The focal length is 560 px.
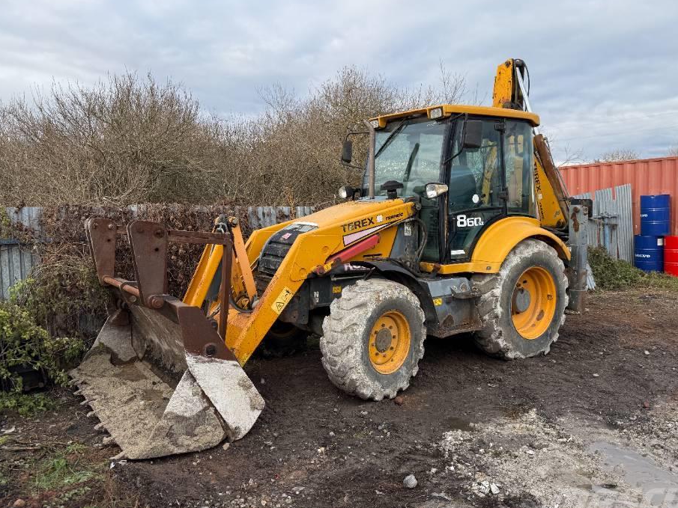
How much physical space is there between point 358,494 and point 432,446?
0.79 m

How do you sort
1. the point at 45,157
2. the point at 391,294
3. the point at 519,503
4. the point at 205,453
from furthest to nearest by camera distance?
1. the point at 45,157
2. the point at 391,294
3. the point at 205,453
4. the point at 519,503

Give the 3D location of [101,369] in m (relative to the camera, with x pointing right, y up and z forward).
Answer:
(-2.08, -1.02, 4.96)

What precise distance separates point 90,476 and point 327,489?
1.42 meters

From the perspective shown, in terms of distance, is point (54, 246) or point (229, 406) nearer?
point (229, 406)

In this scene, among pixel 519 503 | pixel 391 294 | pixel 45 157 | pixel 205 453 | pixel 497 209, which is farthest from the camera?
pixel 45 157

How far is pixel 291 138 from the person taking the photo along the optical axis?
1199cm

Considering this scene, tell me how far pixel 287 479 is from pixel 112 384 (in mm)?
2020

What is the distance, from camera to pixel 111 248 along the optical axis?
193 inches

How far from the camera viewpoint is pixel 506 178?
5.67 m

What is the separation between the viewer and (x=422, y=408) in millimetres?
4457

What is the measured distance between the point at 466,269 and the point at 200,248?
11.4 feet

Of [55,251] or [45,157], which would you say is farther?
[45,157]

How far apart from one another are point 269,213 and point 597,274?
20.8 ft

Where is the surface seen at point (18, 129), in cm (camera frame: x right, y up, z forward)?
(-551, 216, 969)

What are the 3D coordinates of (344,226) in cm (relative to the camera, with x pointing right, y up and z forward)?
(5, 24, 476)

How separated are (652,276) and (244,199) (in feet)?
27.1

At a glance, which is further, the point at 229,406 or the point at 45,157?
the point at 45,157

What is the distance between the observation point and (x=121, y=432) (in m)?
3.85

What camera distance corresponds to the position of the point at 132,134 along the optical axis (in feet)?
29.5

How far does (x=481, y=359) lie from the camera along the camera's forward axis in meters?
5.62

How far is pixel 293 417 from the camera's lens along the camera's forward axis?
4248 mm

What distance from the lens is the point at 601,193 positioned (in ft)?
39.2
